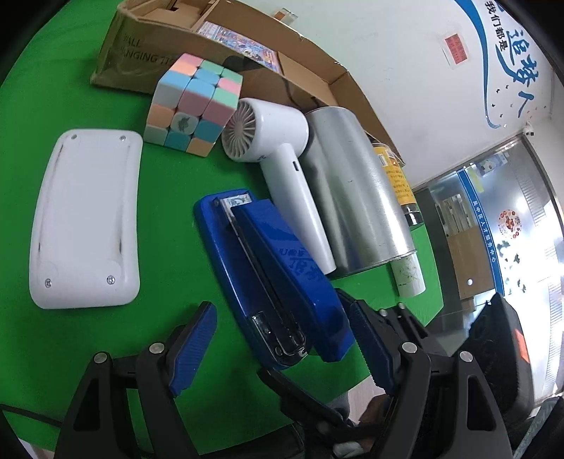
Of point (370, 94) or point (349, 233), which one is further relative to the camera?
point (370, 94)

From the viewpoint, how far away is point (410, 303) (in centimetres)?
31.4

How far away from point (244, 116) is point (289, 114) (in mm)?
39

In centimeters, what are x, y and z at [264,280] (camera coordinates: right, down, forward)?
(-1.1, 2.4, 14.4)

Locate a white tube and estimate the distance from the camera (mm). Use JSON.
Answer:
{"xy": [409, 275], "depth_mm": 285}

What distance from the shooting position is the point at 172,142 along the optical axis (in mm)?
146

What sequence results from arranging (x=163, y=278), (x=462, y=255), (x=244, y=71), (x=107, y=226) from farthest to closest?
(x=462, y=255) > (x=244, y=71) > (x=163, y=278) > (x=107, y=226)

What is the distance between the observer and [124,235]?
9.3cm

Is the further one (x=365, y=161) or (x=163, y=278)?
(x=365, y=161)

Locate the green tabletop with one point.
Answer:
[88,353]

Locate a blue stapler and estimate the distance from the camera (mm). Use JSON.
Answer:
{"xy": [279, 261], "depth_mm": 127}

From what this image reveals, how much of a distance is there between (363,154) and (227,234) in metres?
0.142

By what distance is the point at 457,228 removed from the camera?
6.234 feet

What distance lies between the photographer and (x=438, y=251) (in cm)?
208.8

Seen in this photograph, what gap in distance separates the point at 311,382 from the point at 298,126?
0.224m

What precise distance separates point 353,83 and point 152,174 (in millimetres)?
507

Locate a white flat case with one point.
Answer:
(85,219)

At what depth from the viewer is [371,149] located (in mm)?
191

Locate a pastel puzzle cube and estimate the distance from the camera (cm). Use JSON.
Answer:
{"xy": [194, 109], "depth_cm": 12.4}

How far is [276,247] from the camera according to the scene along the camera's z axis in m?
0.131

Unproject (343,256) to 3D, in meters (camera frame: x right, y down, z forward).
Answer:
(0.052, 0.009, 0.176)

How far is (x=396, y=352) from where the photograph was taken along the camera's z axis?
0.226 feet

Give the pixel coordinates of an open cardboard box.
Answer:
(141,53)
